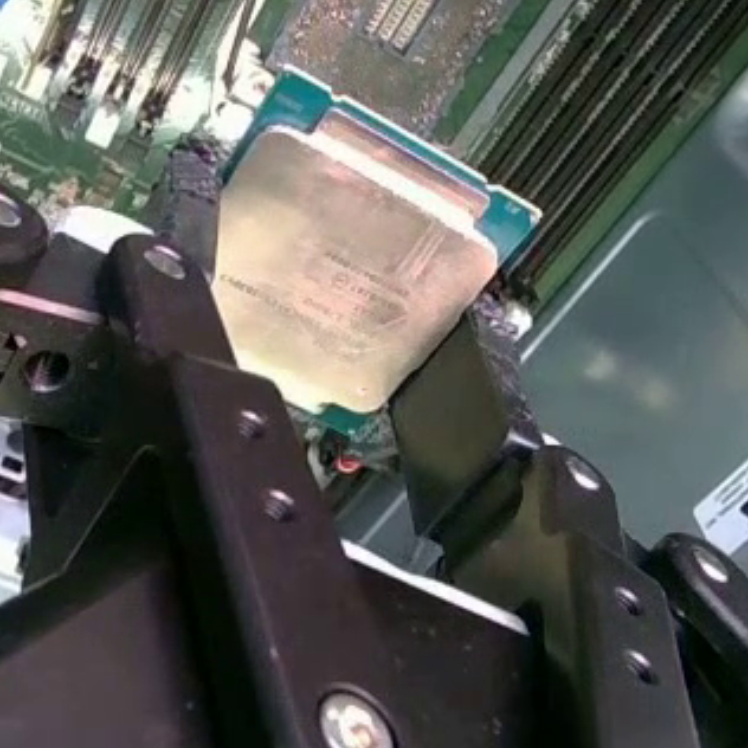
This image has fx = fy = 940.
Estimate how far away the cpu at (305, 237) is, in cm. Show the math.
Actual size ≈ 4.2 cm
Edge pixels: (223, 186), (448, 326)
Size in pixels = sqrt((448 - 223)^2 + (326 - 186)^2) = 265 px
Distance = focal length * actual size / size in pixels = 940 * 4.2 / 265 = 14.9 cm
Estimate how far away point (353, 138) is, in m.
0.139
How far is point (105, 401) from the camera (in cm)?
10.9
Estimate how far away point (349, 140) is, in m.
0.139
